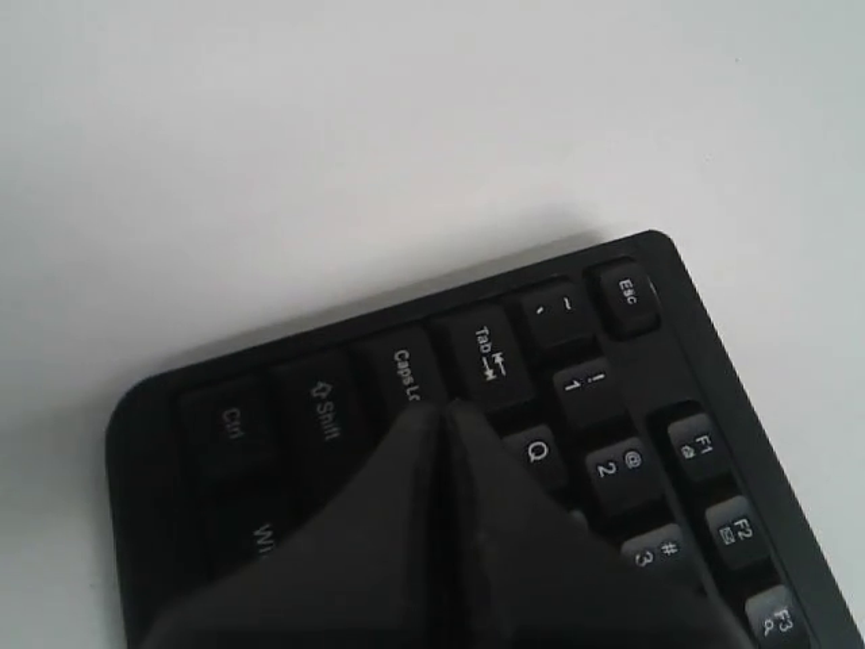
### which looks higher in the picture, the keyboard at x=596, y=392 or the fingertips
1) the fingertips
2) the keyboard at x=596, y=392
2) the keyboard at x=596, y=392

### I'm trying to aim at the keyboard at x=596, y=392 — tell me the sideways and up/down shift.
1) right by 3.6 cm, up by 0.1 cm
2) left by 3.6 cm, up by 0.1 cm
1) right by 3.6 cm, up by 0.1 cm

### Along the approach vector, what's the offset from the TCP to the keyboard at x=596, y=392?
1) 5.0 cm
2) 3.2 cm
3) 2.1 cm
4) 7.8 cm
2) 3.2 cm

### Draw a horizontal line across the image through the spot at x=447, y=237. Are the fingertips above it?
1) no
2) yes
1) no

